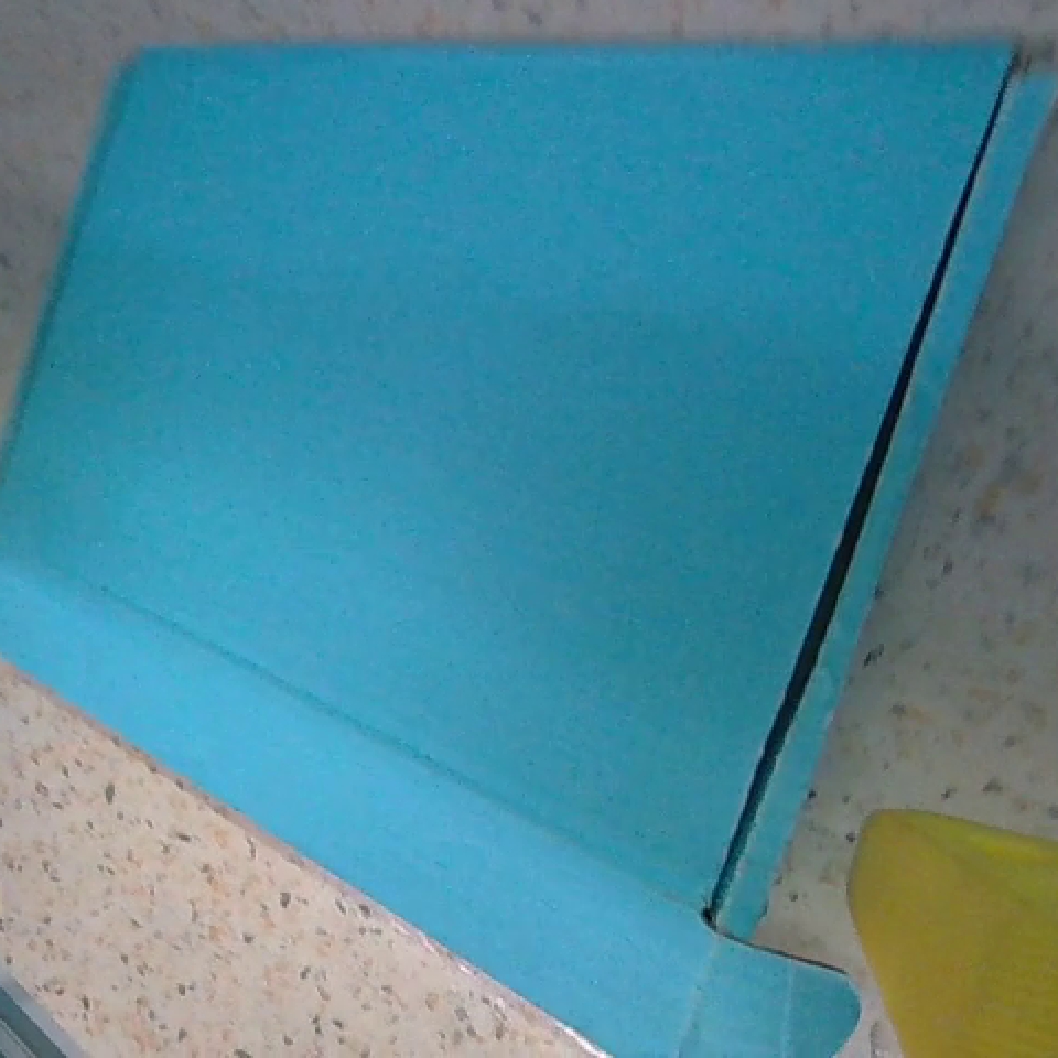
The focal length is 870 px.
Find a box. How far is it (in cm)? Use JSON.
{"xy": [492, 441], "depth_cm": 15.9}
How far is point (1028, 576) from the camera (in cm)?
13.3
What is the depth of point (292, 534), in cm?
17.8
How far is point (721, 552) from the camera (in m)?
0.136
